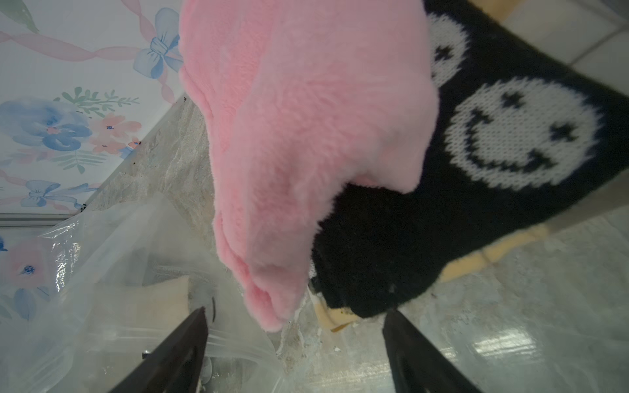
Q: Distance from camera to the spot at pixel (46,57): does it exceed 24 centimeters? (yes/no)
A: yes
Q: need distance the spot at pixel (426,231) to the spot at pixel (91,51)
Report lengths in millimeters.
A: ~588 millimeters
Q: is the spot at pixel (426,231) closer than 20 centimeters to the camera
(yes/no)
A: yes
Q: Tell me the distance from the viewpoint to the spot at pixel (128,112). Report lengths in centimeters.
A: ~51.6 centimeters
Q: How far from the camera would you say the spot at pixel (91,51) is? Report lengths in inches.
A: ~15.6 inches
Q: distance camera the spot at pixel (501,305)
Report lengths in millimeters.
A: ~231 millimeters
